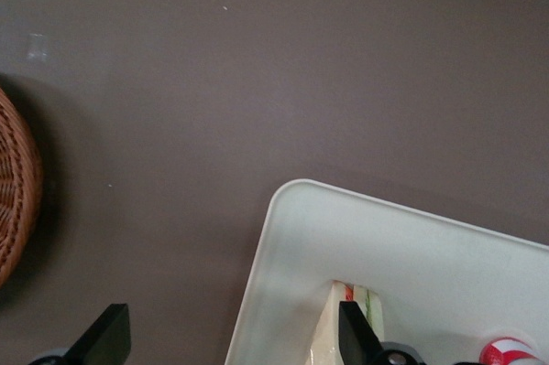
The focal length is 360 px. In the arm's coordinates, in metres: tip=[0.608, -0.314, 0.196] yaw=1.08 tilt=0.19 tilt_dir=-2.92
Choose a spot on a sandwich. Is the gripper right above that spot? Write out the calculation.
Sandwich: pixel (328, 356)
Going straight down, the gripper lands at: (268, 224)
Error right in the picture ≈ 0.057 m
Error up in the picture ≈ -0.126 m
Picture right, in the arm's axes = (cos(yaw), sin(yaw)) = (cos(1.08), sin(1.08)) = (0.471, 0.882)
Picture up, in the arm's axes = (-sin(yaw), cos(yaw)) = (-0.882, 0.471)
Move = error right × picture right + error up × picture up = 0.057 × (0.471, 0.882) + (-0.126) × (-0.882, 0.471) = (0.138, -0.009) m
Target = tip + move = (0.608, -0.314) + (0.138, -0.009) = (0.746, -0.323) m
Length of the move = √(0.138² + (-0.009)²) = 0.138 m
Lined up (within 0.02 m)? 0.138 ≥ 0.02, so no
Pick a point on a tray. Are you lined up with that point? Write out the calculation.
Tray: pixel (402, 245)
Going straight down, the gripper lands at: (268, 224)
Error right in the picture ≈ 0.128 m
Error up in the picture ≈ -0.020 m
Picture right, in the arm's axes = (cos(yaw), sin(yaw)) = (cos(1.08), sin(1.08)) = (0.471, 0.882)
Picture up, in the arm's axes = (-sin(yaw), cos(yaw)) = (-0.882, 0.471)
Move = error right × picture right + error up × picture up = 0.128 × (0.471, 0.882) + (-0.020) × (-0.882, 0.471) = (0.078, 0.103) m
Target = tip + move = (0.608, -0.314) + (0.078, 0.103) = (0.686, -0.211) m
Length of the move = √(0.078² + 0.103²) = 0.129 m
Lined up (within 0.02 m)? 0.129 ≥ 0.02, so no
